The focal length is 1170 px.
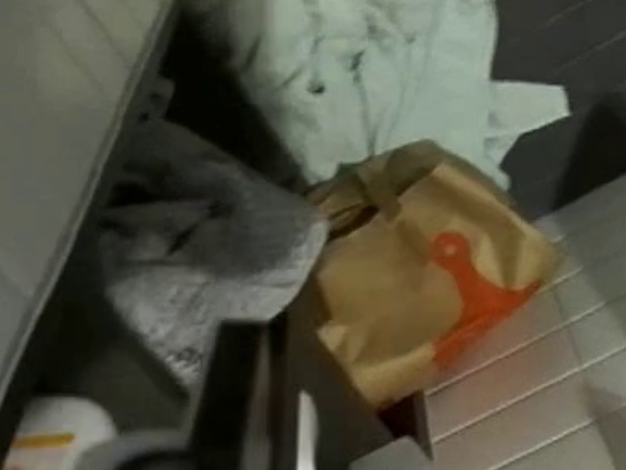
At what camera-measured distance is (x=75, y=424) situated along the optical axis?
0.606m

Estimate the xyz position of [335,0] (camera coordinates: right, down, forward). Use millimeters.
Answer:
(22, -223, 1113)

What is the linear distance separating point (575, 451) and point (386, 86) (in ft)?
1.305

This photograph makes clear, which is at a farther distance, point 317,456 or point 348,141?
point 348,141

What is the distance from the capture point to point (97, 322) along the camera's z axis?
0.624 meters

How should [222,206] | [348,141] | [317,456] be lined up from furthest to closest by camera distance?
1. [348,141]
2. [317,456]
3. [222,206]

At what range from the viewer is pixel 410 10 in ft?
3.728

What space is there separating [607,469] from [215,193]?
1.237 feet

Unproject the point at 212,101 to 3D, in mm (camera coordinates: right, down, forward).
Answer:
(-96, -130, 1135)

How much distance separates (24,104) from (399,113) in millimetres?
615

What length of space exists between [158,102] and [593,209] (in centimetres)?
48.0

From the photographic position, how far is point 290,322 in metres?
0.899

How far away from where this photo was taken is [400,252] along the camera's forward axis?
98.6 centimetres

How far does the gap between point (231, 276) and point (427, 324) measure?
0.783 feet

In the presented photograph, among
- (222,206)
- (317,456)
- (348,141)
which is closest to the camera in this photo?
(222,206)

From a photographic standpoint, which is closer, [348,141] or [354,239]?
[354,239]

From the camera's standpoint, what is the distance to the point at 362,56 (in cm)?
113.7

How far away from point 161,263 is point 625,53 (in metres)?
0.636

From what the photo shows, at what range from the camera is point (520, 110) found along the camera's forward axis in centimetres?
121.6

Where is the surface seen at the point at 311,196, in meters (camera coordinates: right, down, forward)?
(-0.001, -0.037, 1.129)

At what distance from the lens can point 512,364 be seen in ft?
3.576

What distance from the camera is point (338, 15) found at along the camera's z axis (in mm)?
1113
